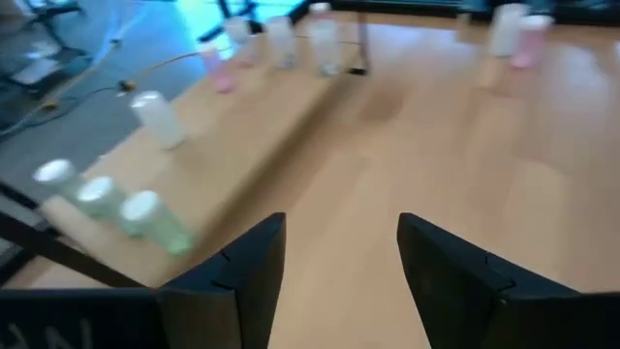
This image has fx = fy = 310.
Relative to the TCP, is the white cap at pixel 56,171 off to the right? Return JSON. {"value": false}
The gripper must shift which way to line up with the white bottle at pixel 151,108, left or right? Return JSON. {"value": "left"}
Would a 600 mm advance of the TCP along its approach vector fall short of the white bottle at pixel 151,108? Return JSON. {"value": false}
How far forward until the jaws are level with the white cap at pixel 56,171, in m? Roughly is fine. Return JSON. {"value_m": 0.17}
